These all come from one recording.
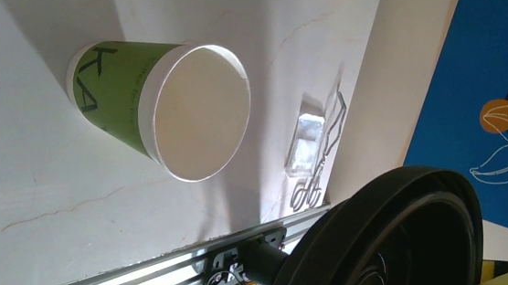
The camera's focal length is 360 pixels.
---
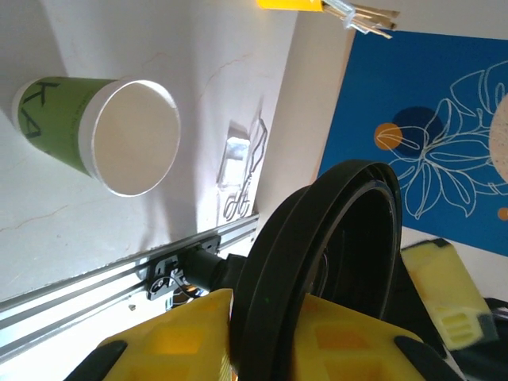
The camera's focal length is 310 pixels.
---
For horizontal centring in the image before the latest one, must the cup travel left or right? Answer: right
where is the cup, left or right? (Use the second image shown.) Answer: left
